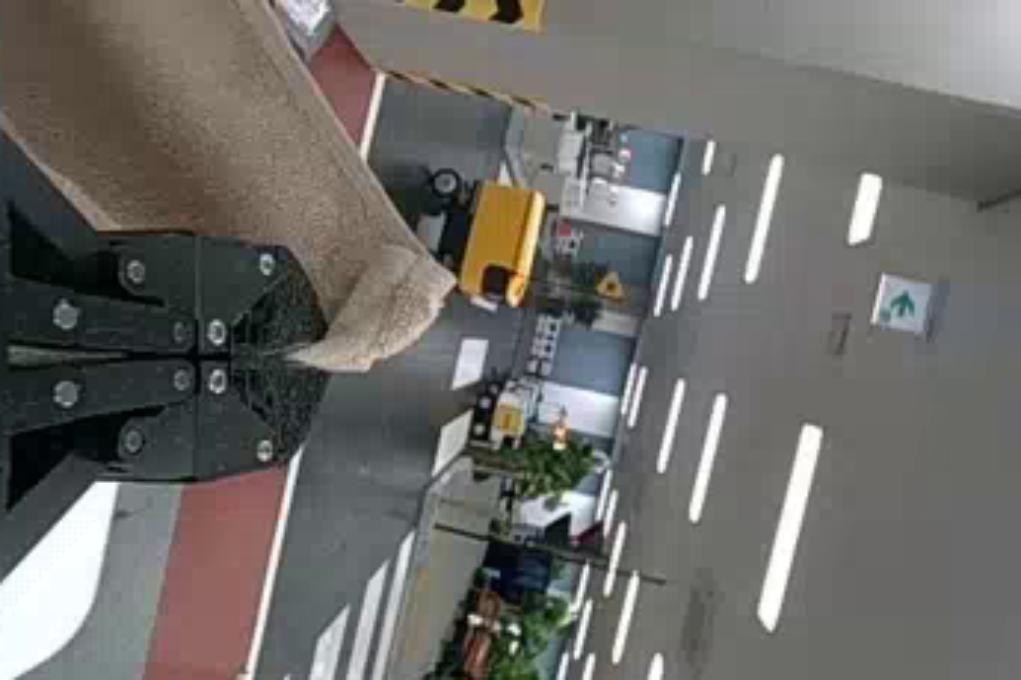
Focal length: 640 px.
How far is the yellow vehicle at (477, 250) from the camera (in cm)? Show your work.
Real size ≈ 71.2 cm
Edges: (468, 294), (491, 184)
Apparent size = √((491 − 468)² + (294 − 184)²) = 112 px
Depth = focal length × real size ÷ apparent size = 640 × 71.2 ÷ 112 = 406.9 cm
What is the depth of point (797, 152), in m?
2.64
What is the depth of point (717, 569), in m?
5.34
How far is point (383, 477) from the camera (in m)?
4.69
